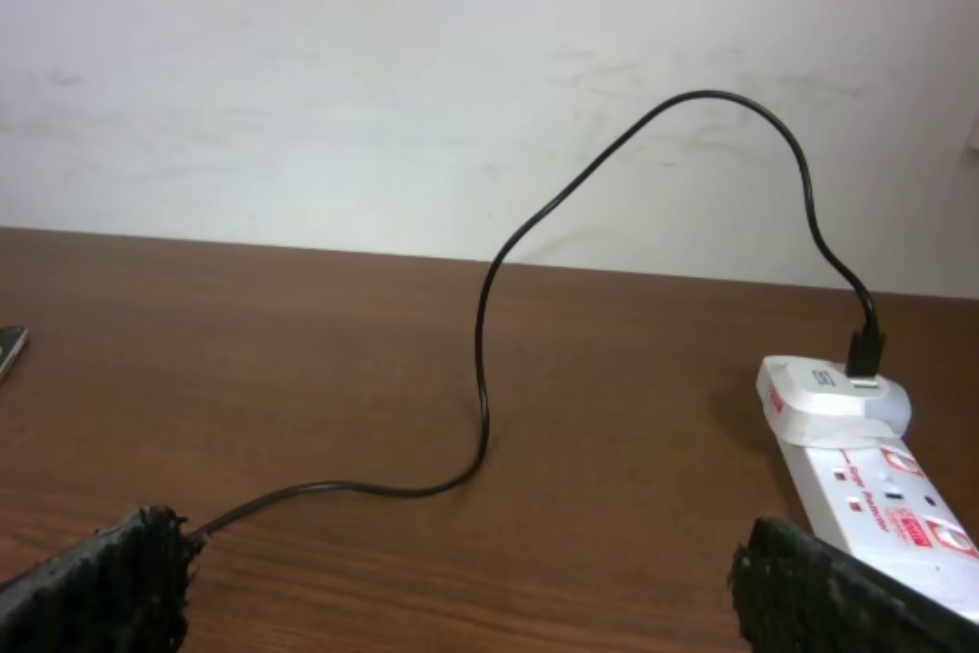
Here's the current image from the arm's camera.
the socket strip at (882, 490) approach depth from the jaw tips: 0.172 m
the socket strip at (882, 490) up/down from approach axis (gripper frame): 0.135 m down
